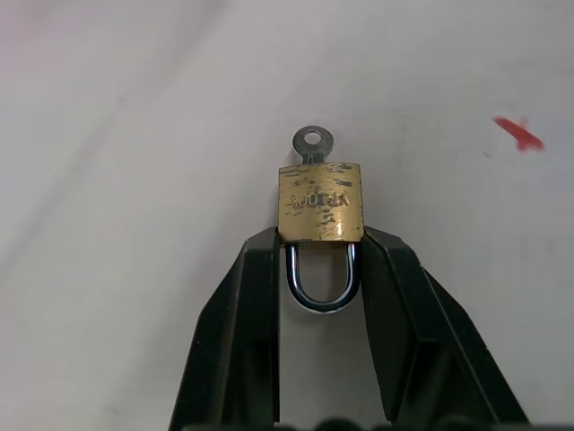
Input: Does the gap between the lens and the spot at pixel <455, 206> exceed 5 centimetres?
a. Yes b. No
Output: a
Input: Say the depth of the key at pixel <313, 144>.
a. 11.3 centimetres b. 19.8 centimetres c. 6.5 centimetres
Output: a
Input: Tell me how far into the scene the brass padlock at pixel <321, 205> sits, measured from the camera.
a. 9.4 centimetres b. 19.9 centimetres c. 13.7 centimetres d. 28.9 centimetres
Output: a
Input: How far back from the spot at pixel <267, 243> is the spot at pixel <476, 151> along the optical axis?
a. 4.5 centimetres b. 2.9 centimetres c. 1.9 centimetres
Output: b
Input: What distance separates the spot at pixel <476, 151> from the key at pixel <313, 144>?
a. 9.1 centimetres b. 3.0 centimetres c. 5.2 centimetres
Output: c
